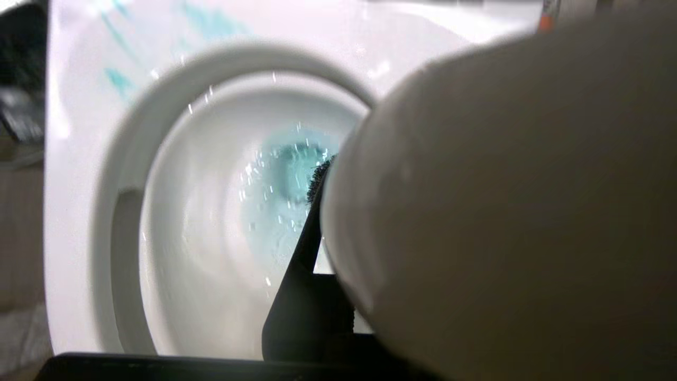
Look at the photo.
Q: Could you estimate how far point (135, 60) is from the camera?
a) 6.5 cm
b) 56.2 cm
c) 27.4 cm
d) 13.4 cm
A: c) 27.4 cm
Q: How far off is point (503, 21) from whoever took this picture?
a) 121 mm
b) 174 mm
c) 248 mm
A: c) 248 mm
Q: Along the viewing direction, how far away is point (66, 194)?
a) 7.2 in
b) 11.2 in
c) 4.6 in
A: b) 11.2 in
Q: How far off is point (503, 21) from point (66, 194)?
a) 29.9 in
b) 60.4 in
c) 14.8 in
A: c) 14.8 in
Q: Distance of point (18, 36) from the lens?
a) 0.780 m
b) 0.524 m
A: b) 0.524 m
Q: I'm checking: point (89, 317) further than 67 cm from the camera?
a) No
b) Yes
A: a) No
